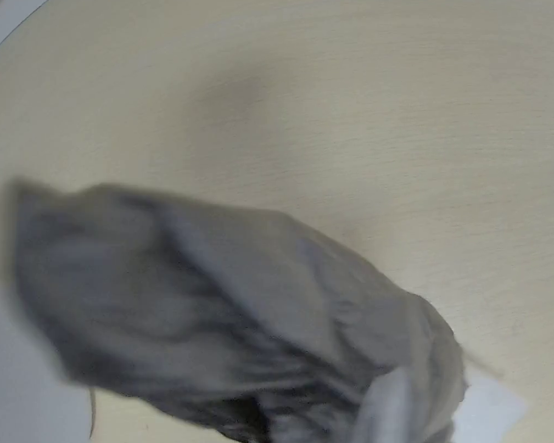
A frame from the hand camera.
> Determine whether the spot at [477, 122] is positioned farther from the camera than the spot at [226, 71].
no
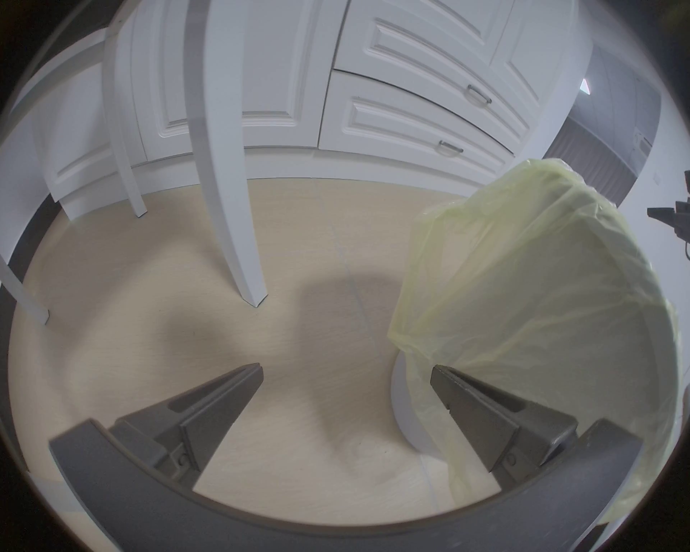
> Determine whether the spot at [362, 275] is positioned farther from the camera than the spot at [369, 154].
no
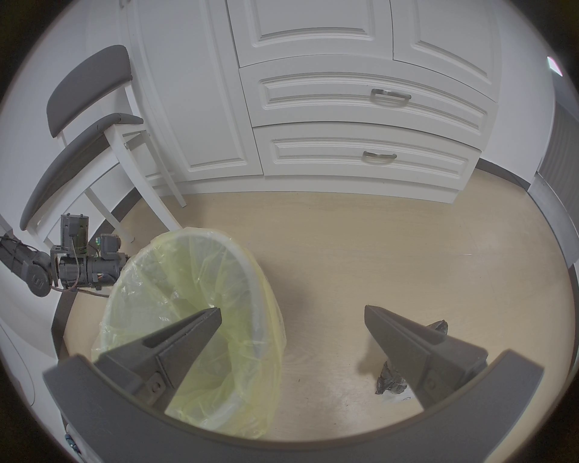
> Determine whether the spot at [331, 123] is positioned farther from the camera than the spot at [302, 171].
no
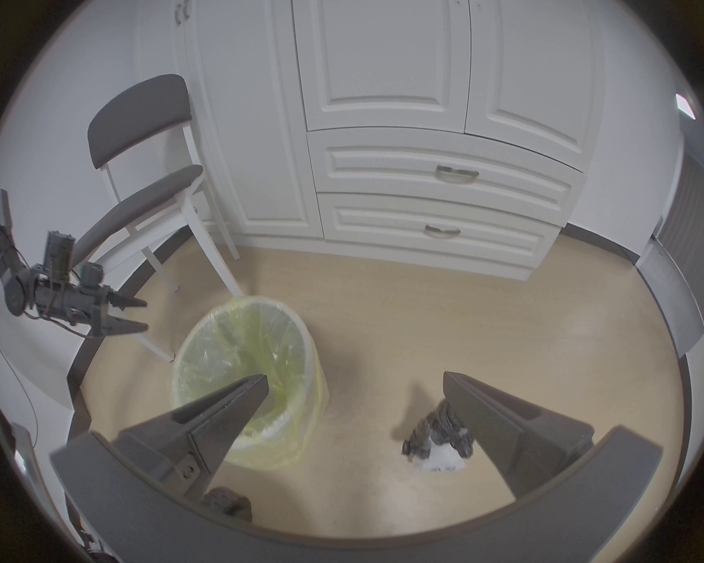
> Determine whether the spot at [466, 247] is positioned farther from the camera than the spot at [399, 445].
yes
